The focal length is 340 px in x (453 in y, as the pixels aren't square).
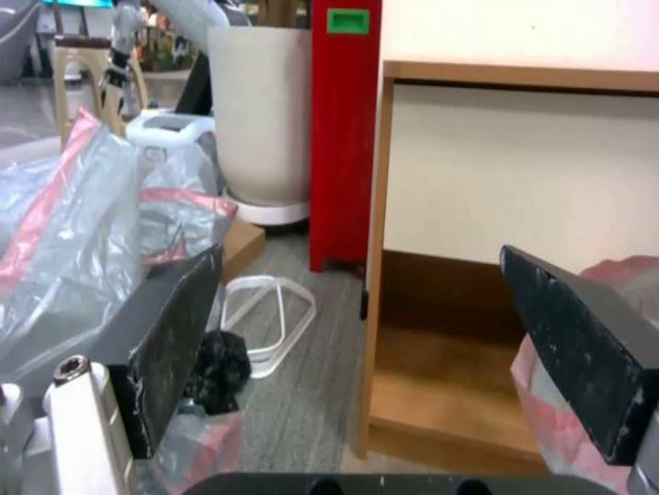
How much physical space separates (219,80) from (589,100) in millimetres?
922

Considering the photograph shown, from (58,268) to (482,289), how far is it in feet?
2.39

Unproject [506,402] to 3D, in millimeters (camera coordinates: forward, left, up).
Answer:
(533, -277, -186)

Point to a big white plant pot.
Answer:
(261, 110)

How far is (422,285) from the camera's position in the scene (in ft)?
2.47

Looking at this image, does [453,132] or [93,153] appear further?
[93,153]

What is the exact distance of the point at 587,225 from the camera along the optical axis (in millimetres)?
360

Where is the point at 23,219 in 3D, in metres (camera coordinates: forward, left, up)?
(0.412, 0.378, 0.024)

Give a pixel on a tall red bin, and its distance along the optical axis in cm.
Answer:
[344,130], 86.8 cm

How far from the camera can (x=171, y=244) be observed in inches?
24.69

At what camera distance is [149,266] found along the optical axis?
60.4 centimetres

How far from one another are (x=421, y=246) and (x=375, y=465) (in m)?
0.29

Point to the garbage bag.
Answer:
[617, 276]

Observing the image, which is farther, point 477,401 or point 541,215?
point 477,401

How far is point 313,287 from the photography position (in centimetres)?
91.4

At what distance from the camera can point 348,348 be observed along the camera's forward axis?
0.74 meters

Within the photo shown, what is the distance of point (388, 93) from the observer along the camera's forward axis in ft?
1.20

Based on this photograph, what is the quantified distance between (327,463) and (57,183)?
0.49 m

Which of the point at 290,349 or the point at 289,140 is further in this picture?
the point at 289,140

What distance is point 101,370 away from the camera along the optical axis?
0.07 metres
